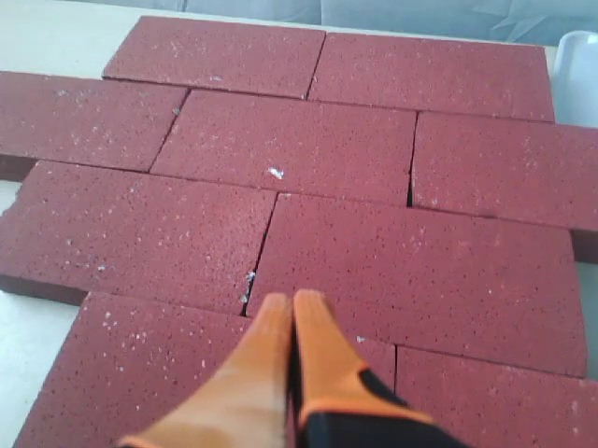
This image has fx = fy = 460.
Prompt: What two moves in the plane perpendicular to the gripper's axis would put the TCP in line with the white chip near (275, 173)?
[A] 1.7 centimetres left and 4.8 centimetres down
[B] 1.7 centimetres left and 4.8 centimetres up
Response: A

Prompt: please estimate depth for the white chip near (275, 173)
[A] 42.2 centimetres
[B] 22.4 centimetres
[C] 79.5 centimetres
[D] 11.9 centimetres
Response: A

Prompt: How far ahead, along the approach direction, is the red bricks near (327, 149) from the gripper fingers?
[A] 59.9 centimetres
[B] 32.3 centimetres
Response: B

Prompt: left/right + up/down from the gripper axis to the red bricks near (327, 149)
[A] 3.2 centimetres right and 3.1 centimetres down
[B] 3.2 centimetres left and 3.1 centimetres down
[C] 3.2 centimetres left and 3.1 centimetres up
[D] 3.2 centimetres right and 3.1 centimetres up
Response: A

